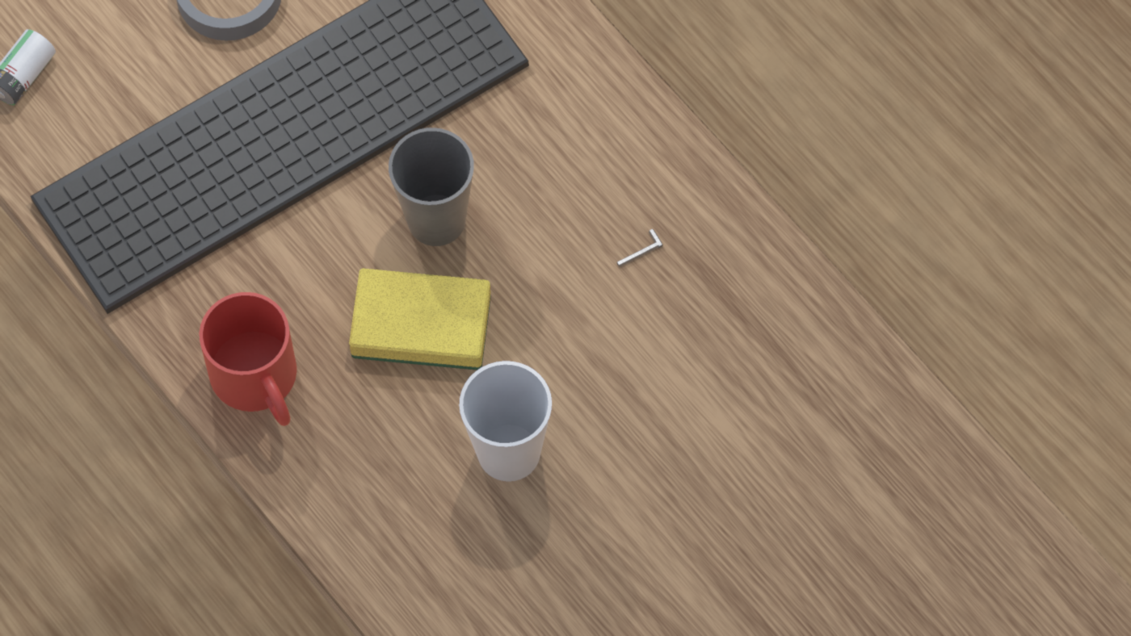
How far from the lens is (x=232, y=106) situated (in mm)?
3316

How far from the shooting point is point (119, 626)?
412.1 cm

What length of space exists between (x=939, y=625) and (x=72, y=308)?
1.457 meters

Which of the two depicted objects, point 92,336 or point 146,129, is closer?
point 146,129

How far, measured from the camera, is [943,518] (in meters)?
3.172

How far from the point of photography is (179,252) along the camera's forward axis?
326.0 cm

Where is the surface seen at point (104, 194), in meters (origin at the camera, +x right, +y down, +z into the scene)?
(-0.401, -0.108, 3.283)

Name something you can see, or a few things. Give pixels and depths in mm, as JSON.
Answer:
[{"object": "cup", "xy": [506, 418], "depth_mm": 3196}, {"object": "sponge", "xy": [420, 319], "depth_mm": 3219}]

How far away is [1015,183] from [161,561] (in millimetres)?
1062

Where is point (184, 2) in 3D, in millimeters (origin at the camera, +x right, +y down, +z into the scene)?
(-338, -280, 3349)

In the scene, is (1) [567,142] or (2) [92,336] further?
(2) [92,336]

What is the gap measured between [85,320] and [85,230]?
100.9cm

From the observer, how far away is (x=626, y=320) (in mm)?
3248

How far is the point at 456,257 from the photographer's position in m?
3.273

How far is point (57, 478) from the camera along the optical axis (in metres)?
4.191

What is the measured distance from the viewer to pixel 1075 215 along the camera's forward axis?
14.120 ft

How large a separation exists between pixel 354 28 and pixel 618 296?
1.131 ft
